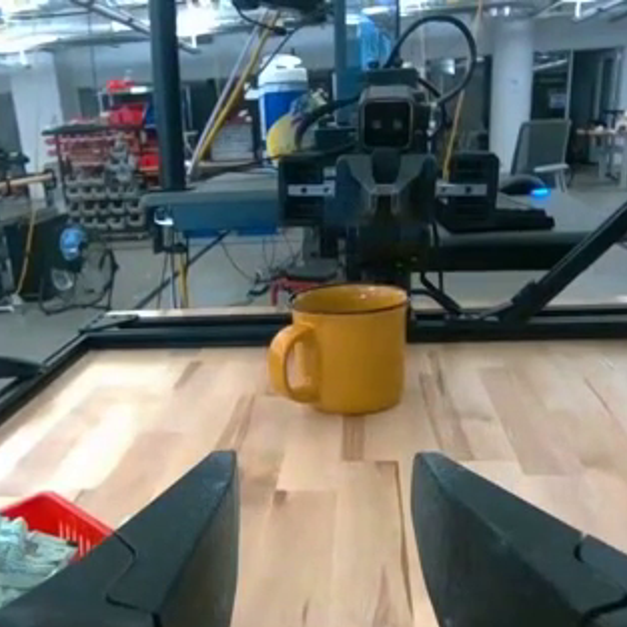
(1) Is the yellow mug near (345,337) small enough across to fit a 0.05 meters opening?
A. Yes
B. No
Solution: B
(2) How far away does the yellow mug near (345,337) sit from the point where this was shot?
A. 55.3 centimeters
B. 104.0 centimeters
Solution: A
